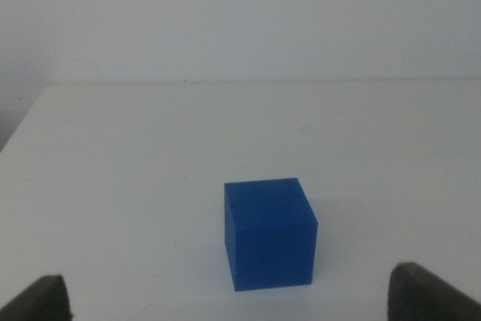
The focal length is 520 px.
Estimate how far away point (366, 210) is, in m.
0.410
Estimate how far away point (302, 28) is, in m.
0.604
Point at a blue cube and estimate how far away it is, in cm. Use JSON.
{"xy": [269, 215], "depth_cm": 31.5}
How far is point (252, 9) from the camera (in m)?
0.593
